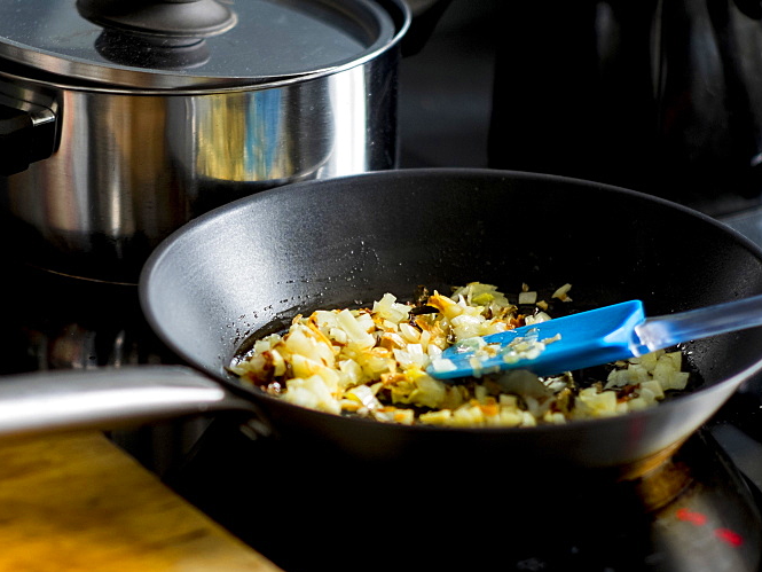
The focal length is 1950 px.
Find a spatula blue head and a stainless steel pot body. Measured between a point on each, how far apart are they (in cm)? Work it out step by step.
Spatula blue head: at (550, 344), depth ≈ 78.9 cm
Stainless steel pot body: at (165, 156), depth ≈ 86.4 cm
Difference in the image plane ≈ 17.9 cm
Depth difference = 86.4 - 78.9 = 7.5 cm
Distance = √(difference in the image plane² + depth difference²) = √(17.9² + 7.5²) = 19.4 cm
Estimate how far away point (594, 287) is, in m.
0.890
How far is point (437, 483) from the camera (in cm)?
70.2
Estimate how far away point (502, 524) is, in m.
0.737
